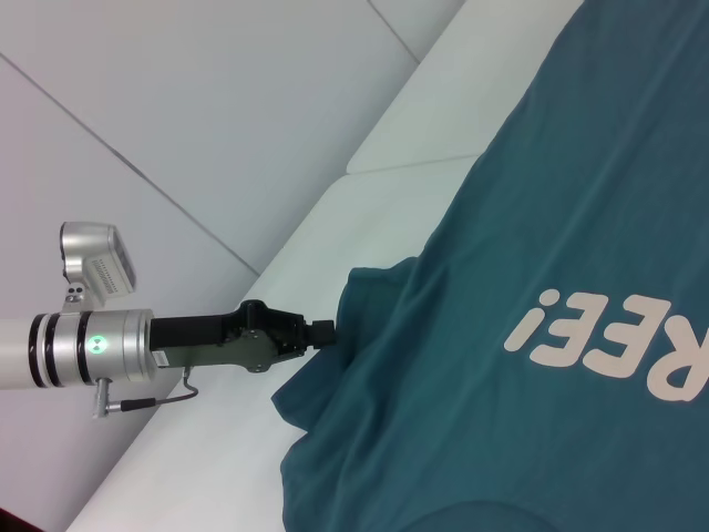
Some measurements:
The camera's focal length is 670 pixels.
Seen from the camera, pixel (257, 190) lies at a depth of 35.2 in.
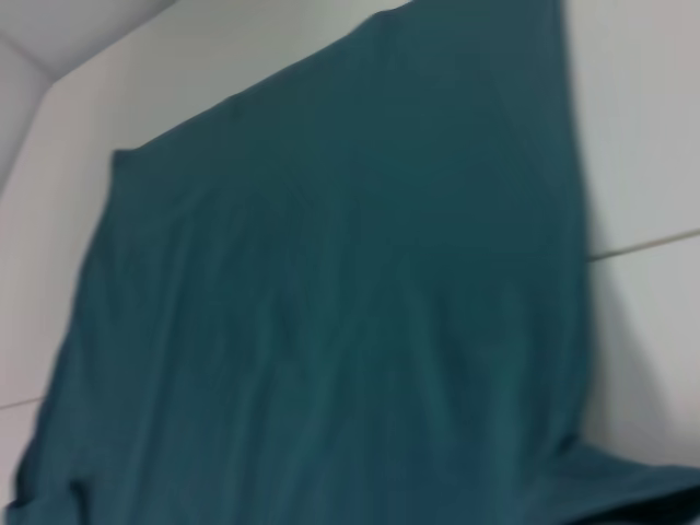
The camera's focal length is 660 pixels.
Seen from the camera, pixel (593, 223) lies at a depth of 14.6 in.
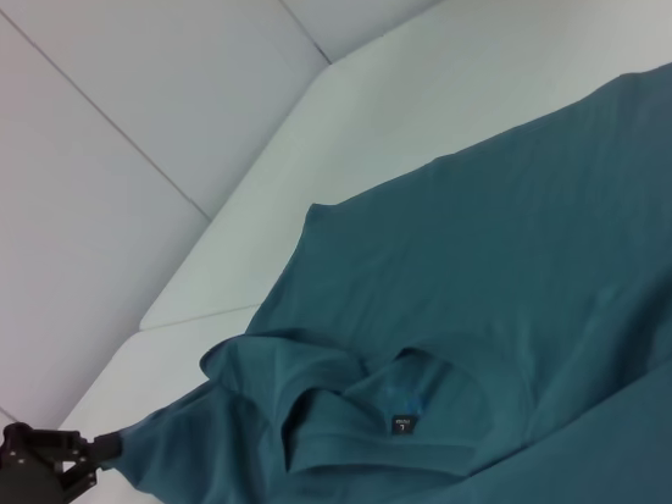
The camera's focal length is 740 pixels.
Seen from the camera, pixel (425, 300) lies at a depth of 22.0 in.
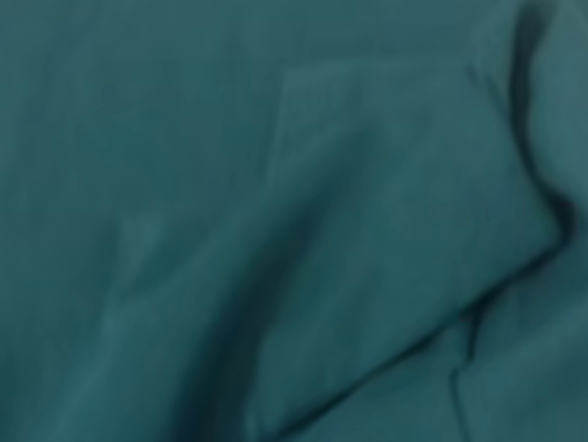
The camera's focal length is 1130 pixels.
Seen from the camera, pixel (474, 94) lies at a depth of 11.3 in.
